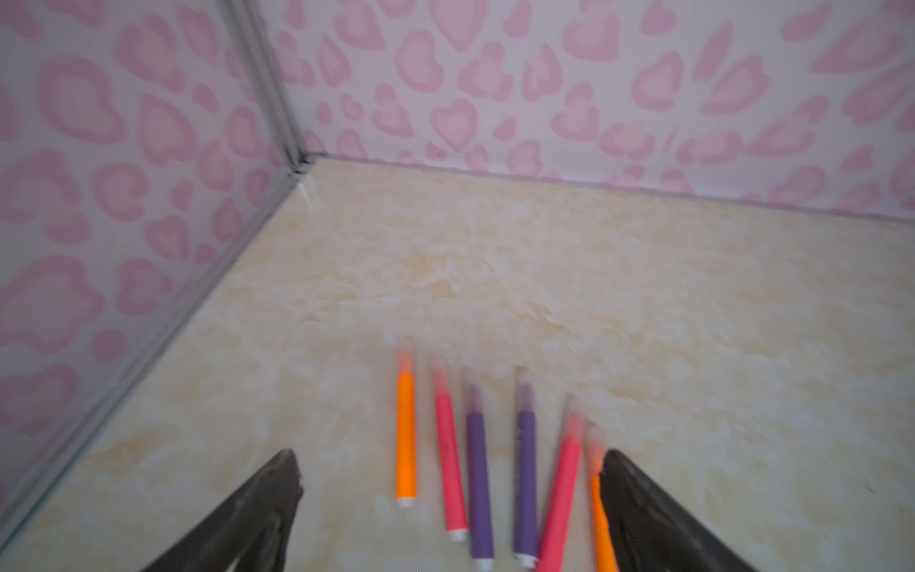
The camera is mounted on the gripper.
1. In this picture, the orange pen near (405, 489) is left of the gripper or right? Tell me briefly.
Easy: left.
2. Straight-line distance, gripper fingertips to the pink pen near (452, 491)? Tell me briefly.
175 millimeters away.
3. Report the distance the orange pen near (405, 489) lies ahead of the fingertips along the gripper's heading. Tell me briefly.
Approximately 92 millimeters.
